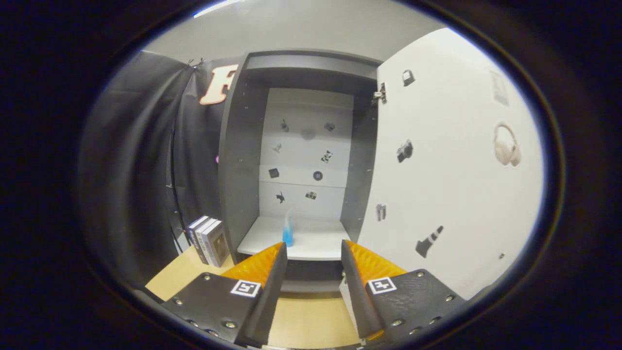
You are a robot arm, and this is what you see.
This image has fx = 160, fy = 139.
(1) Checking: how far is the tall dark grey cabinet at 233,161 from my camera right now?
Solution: 345 mm
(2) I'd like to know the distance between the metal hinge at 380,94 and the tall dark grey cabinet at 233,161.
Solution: 405 mm
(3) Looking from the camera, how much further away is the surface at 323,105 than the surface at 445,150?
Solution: 429 mm
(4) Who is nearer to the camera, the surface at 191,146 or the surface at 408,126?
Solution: the surface at 408,126
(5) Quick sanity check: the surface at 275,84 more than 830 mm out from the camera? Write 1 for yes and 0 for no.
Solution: 0
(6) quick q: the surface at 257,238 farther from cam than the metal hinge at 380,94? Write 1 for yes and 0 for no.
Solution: 1
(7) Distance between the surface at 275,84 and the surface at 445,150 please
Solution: 582 mm
